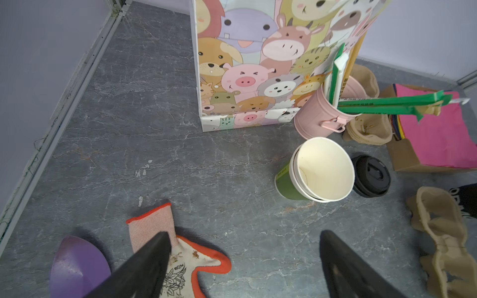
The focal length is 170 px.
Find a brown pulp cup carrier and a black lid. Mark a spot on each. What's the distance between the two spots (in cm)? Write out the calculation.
Brown pulp cup carrier: pixel (436, 218), depth: about 35.7 cm
Black lid: pixel (373, 178), depth: about 35.2 cm
Difference in the image plane: about 16.2 cm
Depth difference = 35.7 - 35.2 = 0.5 cm
Straight-line distance = sqrt(difference in the image plane^2 + depth difference^2) = sqrt(16.2^2 + 0.5^2) = 16.2 cm
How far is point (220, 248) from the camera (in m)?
0.292
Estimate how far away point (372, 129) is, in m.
0.404
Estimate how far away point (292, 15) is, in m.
0.149
